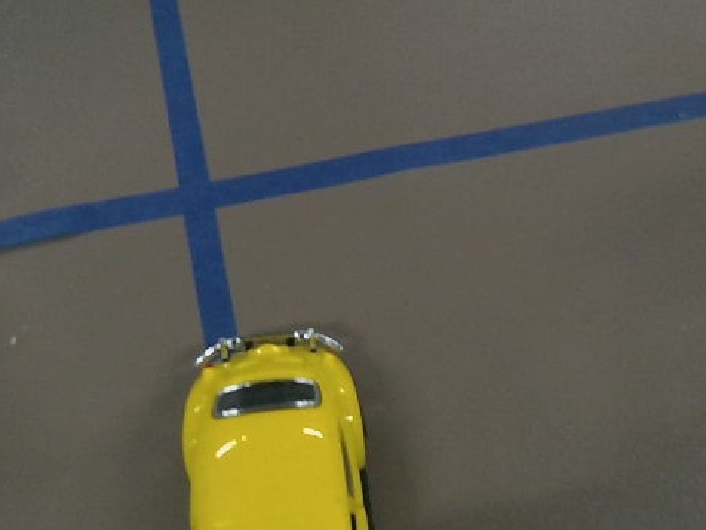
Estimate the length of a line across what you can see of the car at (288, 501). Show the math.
Physical size ≈ 4.2 cm
Edges: (190, 509), (365, 495)
Size in the image = √((365 − 190)² + (509 − 495)²) = 176 px
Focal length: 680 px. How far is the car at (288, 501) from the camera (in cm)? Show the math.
Distance from the camera = focal length × physical size / size in the image = 680 × 4.2 / 176 = 16.2 cm
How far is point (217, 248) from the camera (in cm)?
21.9
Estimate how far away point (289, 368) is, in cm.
18.0
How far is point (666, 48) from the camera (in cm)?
25.3
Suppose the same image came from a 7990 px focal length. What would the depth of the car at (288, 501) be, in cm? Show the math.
Distance from the camera = focal length × physical size / size in the image = 7990 × 4.2 / 176 = 190.7 cm
